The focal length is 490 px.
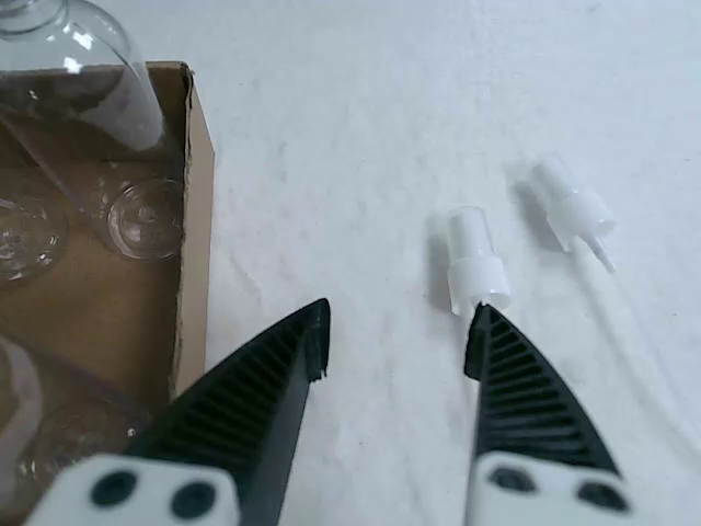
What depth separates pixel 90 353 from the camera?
18.2cm

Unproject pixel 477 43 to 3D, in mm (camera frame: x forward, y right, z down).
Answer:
(275, 64, -122)

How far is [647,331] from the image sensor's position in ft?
0.653

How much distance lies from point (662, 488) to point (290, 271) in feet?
0.513

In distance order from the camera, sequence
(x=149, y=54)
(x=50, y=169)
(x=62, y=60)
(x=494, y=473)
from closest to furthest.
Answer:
(x=494, y=473) → (x=62, y=60) → (x=50, y=169) → (x=149, y=54)

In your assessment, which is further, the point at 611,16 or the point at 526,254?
the point at 611,16

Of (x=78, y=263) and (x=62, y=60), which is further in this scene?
(x=78, y=263)

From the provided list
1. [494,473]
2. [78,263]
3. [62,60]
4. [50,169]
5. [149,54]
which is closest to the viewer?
[494,473]

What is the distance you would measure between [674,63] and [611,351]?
0.184m

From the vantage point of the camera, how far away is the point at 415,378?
0.606ft

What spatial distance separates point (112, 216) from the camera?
0.204m

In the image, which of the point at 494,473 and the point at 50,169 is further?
the point at 50,169

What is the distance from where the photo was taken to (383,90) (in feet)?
0.835

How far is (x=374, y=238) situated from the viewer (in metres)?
0.213

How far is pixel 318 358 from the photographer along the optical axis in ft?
0.424

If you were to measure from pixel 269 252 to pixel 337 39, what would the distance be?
0.136 metres

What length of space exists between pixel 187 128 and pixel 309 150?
2.87 inches

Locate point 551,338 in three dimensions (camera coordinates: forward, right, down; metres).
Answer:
(0.196, 0.075, 0.030)

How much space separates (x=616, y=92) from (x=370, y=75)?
130mm

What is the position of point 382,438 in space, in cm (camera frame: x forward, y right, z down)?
(17.4, 0.8, 6.2)

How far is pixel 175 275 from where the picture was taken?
198mm

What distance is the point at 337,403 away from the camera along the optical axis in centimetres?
17.9

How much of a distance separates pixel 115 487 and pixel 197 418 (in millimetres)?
20
